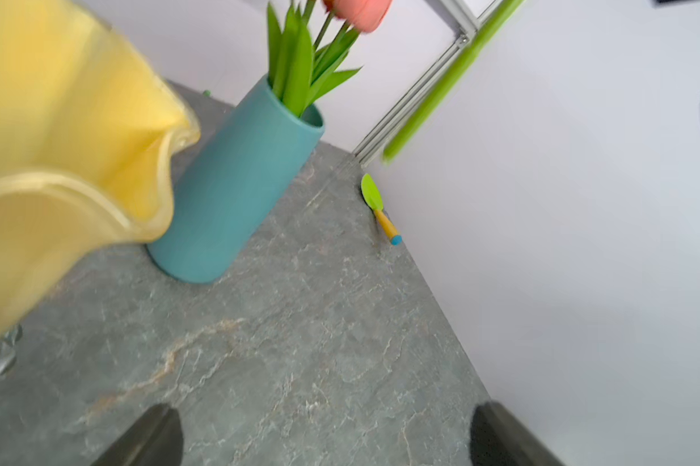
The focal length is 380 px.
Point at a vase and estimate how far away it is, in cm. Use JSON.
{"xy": [245, 167], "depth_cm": 33.9}
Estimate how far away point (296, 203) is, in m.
0.67
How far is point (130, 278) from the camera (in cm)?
37.8
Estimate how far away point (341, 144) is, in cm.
100.4
